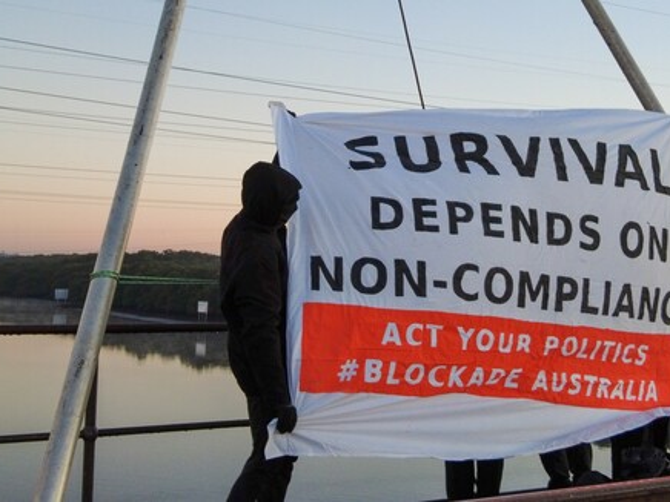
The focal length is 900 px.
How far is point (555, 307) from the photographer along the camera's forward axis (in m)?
3.34

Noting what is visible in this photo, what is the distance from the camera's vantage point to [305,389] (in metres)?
2.93

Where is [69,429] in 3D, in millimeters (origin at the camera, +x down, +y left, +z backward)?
(497, 738, -2532)

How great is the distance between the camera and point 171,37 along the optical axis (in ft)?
9.42

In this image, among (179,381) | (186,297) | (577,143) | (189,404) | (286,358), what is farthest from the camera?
(179,381)

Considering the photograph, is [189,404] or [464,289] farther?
[189,404]

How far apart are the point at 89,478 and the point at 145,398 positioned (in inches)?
638

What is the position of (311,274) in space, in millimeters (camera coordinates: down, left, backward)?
(77, 79, -3008)

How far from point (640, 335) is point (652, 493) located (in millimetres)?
624

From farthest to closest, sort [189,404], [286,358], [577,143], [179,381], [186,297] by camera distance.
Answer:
1. [179,381]
2. [189,404]
3. [186,297]
4. [577,143]
5. [286,358]

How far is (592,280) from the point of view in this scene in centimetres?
342

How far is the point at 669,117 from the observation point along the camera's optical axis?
376cm

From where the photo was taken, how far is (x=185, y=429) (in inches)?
151

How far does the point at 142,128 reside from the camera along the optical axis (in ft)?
9.18

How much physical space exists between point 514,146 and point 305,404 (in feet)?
4.17

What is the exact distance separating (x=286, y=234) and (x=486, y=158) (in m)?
0.82

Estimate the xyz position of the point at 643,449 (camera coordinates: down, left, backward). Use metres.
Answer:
(0.82, -1.27, -3.68)

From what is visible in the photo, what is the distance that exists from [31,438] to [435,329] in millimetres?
1581

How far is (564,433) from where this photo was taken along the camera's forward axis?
3.32 m

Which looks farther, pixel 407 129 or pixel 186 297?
pixel 186 297

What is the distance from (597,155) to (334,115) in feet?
3.57

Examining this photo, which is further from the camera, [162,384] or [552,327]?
[162,384]

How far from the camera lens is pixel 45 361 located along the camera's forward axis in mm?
22172
